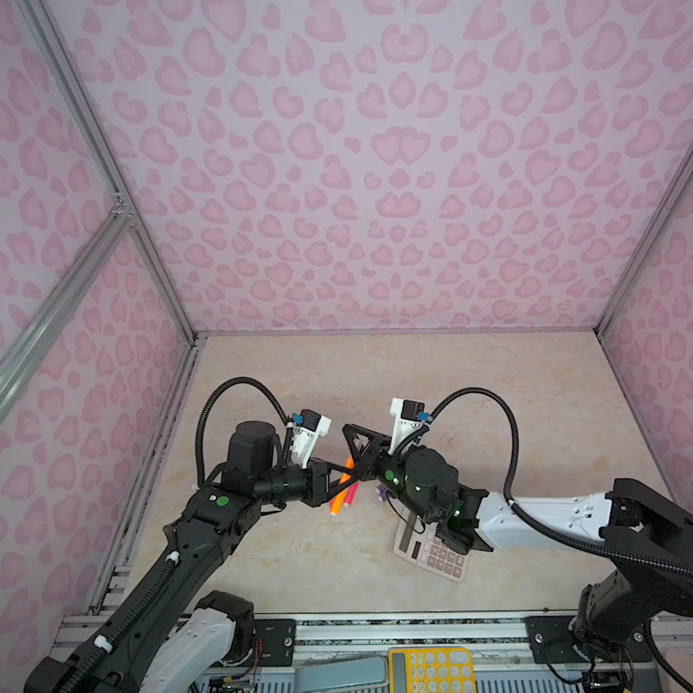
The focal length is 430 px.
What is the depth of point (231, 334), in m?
1.254
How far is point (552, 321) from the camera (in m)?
1.250
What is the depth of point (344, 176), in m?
0.934
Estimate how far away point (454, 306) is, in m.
1.205
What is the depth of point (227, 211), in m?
0.988
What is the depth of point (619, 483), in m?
0.492
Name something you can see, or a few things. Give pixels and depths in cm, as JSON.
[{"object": "aluminium base rail", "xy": [270, 637], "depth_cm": 74.9}]
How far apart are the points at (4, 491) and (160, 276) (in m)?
0.596
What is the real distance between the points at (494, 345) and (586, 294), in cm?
28.1
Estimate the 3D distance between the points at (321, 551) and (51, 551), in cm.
47.4
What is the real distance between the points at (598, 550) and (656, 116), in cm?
83.9
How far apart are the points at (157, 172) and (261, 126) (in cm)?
25.3
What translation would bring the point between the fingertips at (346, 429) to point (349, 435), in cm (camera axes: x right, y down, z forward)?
0.6, 1.0, -0.2
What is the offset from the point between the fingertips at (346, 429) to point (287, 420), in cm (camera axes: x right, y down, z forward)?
-8.7, -2.5, -7.4
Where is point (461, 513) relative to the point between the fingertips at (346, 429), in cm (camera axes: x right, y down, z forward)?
17.5, 10.2, -13.1
